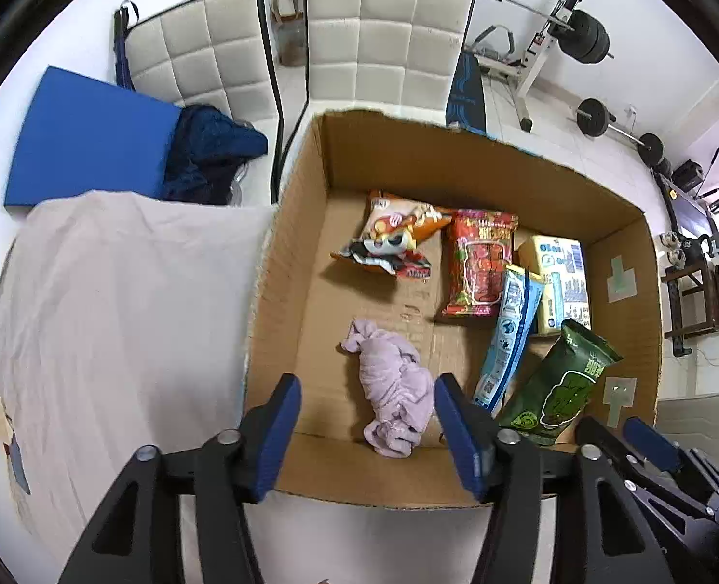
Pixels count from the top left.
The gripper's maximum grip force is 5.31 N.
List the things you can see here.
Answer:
There is a cardboard box, colourful packets, a small carton, a lilac cloth, a pale sheet, white padded chairs, a blue board, weights and black and blue gripper fingers.
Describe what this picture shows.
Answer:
A gripper is held above an open cardboard box containing several colourful packets and a crumpled lilac cloth, with chairs and gym equipment in the background.
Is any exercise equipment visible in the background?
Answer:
Yes, there are weights in the background.
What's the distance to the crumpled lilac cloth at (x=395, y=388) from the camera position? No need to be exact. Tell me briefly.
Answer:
20 cm or so.
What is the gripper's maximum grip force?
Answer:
The gripper's maximum grip force is 5.31 N.
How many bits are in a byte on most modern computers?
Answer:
Eight bits
